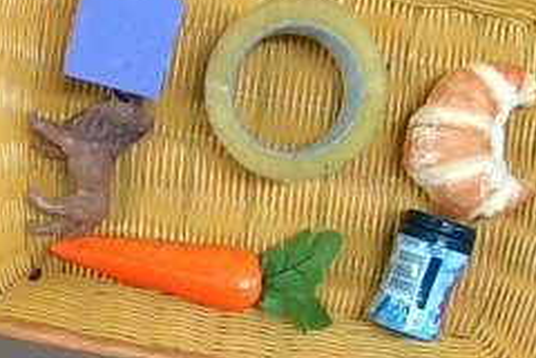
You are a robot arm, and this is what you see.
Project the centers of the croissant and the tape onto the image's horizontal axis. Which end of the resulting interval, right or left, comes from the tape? Left
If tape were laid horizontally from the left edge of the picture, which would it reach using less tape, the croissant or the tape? The tape
